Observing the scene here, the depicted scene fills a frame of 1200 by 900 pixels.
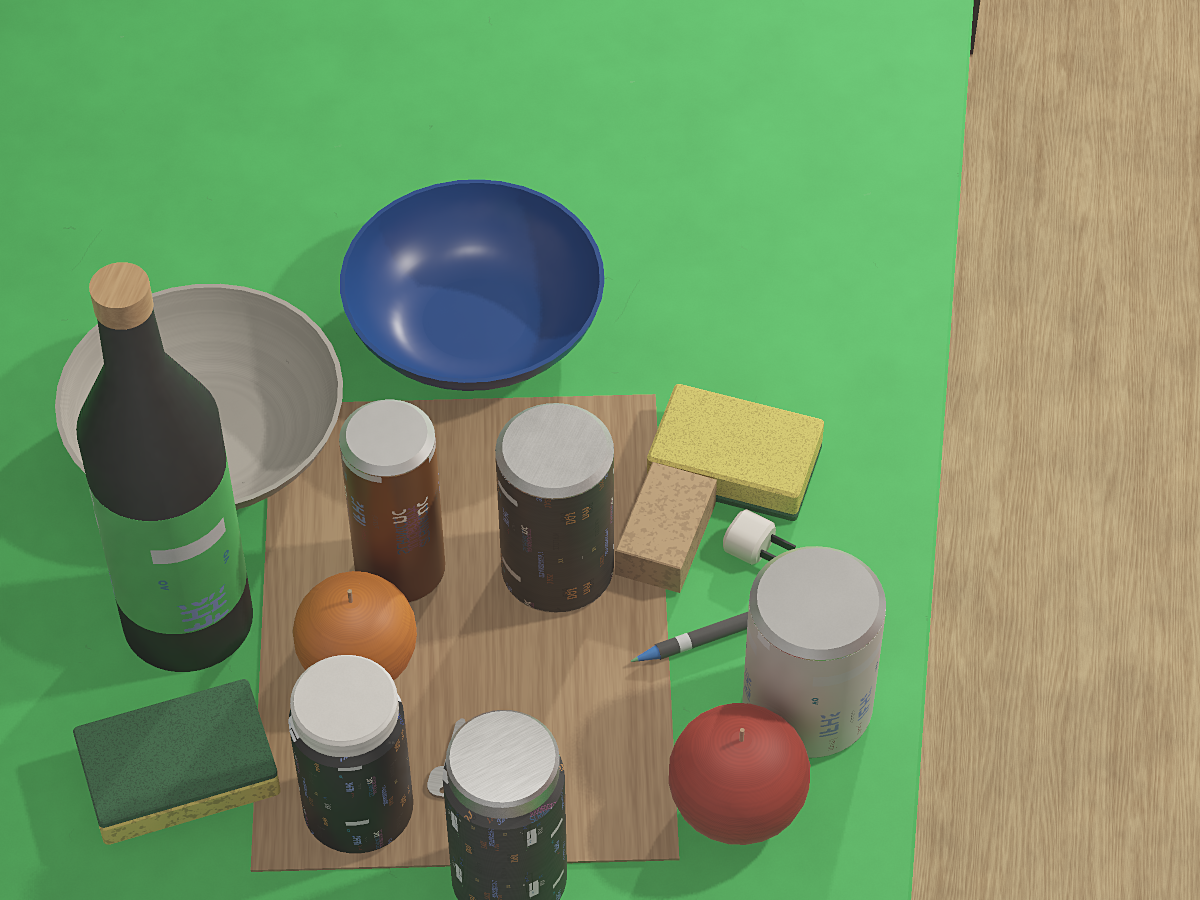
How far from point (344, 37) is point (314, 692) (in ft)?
1.994

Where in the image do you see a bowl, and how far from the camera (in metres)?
[472, 284], 1.875 metres

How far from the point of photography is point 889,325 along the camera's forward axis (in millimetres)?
1862

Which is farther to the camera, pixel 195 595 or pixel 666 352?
pixel 666 352

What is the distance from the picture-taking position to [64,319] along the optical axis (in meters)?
1.867

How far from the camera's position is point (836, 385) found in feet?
6.016

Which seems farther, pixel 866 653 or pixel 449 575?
pixel 449 575

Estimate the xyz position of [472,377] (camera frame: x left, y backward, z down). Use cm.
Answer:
(7.8, -182.6, -4.4)

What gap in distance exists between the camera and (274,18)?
202.4 cm

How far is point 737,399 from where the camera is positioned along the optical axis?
179.1 centimetres

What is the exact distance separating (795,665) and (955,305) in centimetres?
141.2

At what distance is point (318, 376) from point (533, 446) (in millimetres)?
207

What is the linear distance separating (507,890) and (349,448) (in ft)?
0.846

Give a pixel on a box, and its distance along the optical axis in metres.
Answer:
(665,527), 1.736 metres

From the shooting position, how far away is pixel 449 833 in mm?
1562

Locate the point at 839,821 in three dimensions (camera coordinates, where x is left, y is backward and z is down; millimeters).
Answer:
(-133, -1651, 206)

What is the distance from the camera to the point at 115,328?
1.496 meters

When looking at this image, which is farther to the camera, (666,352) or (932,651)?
(932,651)

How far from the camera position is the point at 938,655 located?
2.716 m
